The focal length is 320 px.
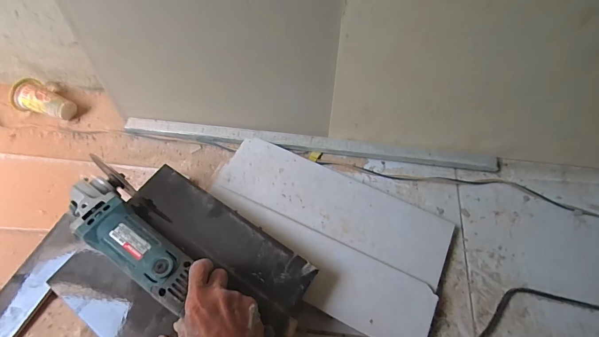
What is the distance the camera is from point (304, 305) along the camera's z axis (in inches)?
19.18

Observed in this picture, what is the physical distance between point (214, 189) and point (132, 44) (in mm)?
290

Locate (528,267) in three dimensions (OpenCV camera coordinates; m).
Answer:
(0.376, 0.162, 0.527)

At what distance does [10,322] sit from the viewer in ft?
1.582

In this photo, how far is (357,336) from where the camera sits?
0.478 meters

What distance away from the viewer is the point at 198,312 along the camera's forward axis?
338mm

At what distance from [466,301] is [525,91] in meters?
0.343

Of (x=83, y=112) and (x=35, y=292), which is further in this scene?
(x=83, y=112)

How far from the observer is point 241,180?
0.569 metres

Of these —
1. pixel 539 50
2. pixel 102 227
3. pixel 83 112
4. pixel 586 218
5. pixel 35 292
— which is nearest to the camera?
pixel 102 227

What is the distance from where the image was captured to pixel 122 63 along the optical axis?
57.9 cm

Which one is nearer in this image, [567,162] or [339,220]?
[339,220]

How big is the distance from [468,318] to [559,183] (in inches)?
12.89

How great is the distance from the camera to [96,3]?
495mm

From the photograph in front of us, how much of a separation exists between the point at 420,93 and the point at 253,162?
312mm

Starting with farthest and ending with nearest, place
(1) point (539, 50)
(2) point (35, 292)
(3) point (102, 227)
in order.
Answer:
(2) point (35, 292)
(1) point (539, 50)
(3) point (102, 227)

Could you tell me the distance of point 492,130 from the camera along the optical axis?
56.3 centimetres

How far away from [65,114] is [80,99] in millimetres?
60

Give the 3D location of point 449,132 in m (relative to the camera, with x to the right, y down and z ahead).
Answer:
(0.271, -0.064, 0.576)

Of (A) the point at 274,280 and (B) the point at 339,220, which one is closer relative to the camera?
(A) the point at 274,280

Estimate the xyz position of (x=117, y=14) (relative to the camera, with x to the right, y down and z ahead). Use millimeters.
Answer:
(-290, -246, 511)

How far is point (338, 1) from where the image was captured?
43.0 cm

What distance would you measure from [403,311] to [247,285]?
0.755 ft
